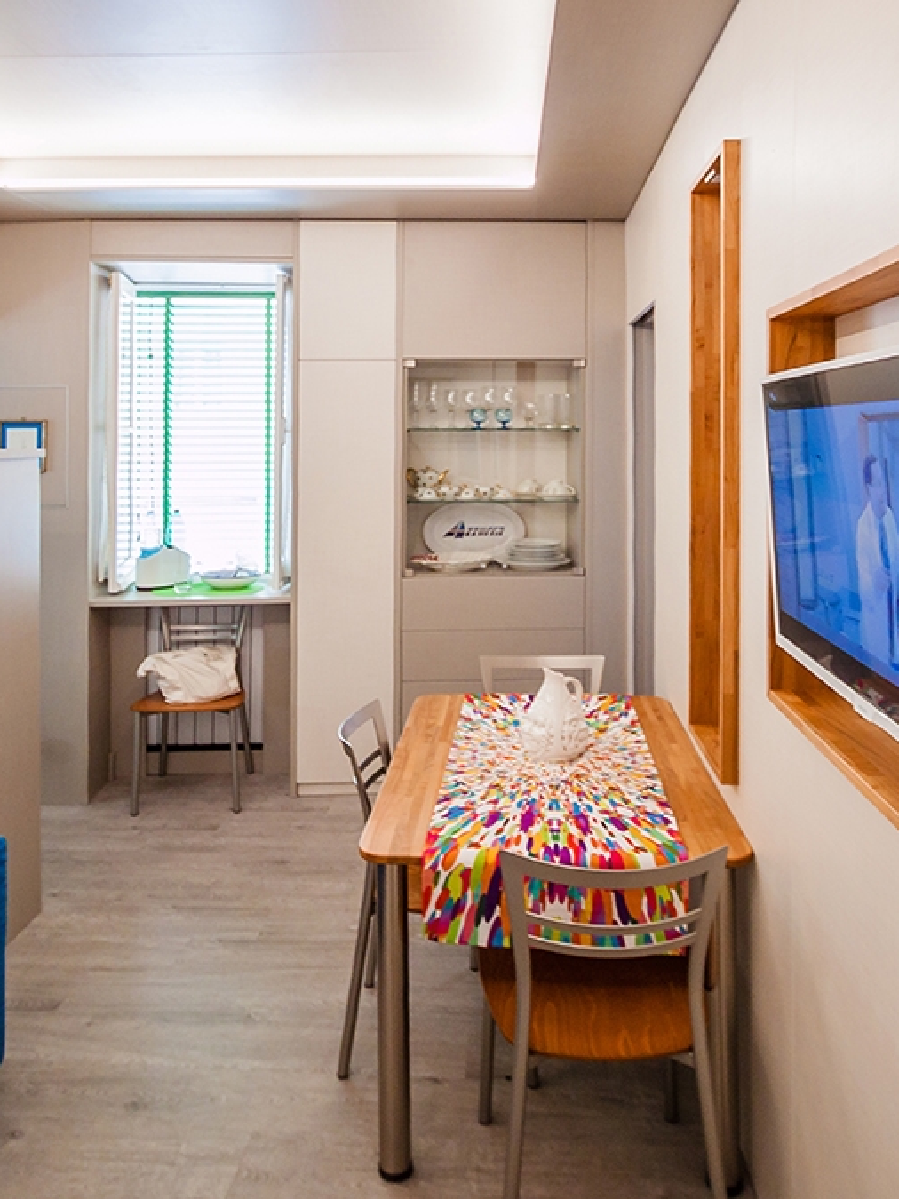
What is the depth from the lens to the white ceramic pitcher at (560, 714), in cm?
275.4
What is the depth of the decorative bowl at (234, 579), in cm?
510.2
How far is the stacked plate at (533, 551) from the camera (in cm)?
482.8
